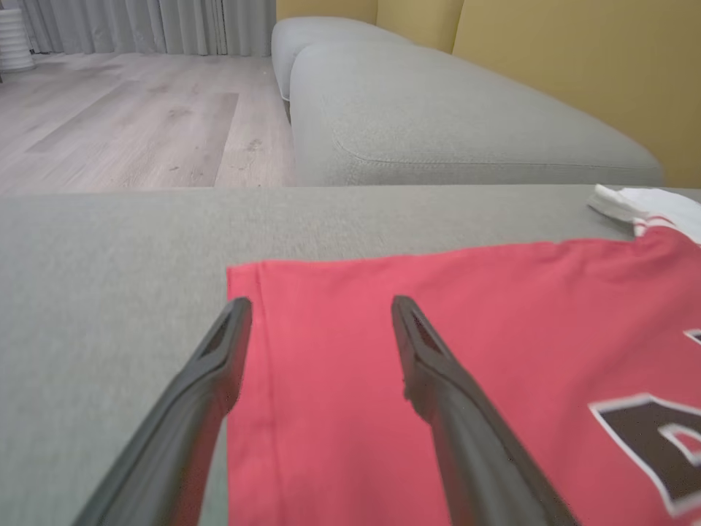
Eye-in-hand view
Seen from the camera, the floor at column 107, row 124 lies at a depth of 58 inches.
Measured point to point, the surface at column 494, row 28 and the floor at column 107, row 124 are 60 inches apart.
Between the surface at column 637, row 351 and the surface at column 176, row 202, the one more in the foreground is the surface at column 637, row 351.
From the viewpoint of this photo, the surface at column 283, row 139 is 57 inches away.
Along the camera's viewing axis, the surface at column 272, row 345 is 6 inches out.
